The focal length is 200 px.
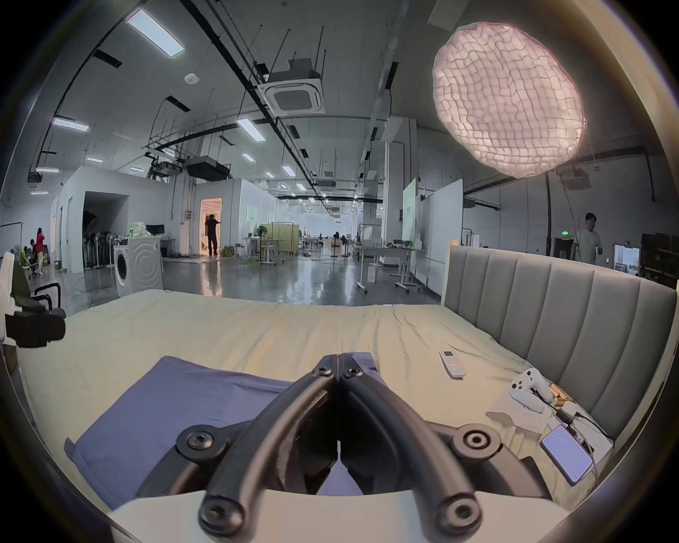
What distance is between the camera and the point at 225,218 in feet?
21.085

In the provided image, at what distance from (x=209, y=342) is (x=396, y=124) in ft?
15.762

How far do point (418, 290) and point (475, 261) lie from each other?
2.792m

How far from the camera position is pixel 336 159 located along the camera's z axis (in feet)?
24.149

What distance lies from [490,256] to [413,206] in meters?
3.424

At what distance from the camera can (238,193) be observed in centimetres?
629.1

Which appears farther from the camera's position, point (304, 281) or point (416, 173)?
point (416, 173)

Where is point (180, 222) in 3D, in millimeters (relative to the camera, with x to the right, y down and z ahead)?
(-5774, -1799, 5663)

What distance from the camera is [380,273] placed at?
16.070 ft

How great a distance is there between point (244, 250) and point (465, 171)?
9.011m

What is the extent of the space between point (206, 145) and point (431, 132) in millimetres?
8064

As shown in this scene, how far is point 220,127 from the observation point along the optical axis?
3661mm

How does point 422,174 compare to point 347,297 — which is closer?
point 347,297

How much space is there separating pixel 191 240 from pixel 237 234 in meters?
2.079

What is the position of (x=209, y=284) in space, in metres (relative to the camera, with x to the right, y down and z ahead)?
(-2.387, 0.239, 3.203)

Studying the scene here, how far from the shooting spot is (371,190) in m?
7.158

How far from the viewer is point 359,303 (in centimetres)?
268.5

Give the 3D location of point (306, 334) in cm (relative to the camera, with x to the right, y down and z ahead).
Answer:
(-12.2, 22.8, 70.3)

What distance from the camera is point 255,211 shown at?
7.137 metres

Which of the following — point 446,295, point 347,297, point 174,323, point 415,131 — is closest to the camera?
point 174,323

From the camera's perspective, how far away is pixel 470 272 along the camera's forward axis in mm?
814

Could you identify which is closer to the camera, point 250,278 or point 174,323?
point 174,323

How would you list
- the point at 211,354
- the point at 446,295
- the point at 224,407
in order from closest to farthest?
the point at 224,407 → the point at 211,354 → the point at 446,295
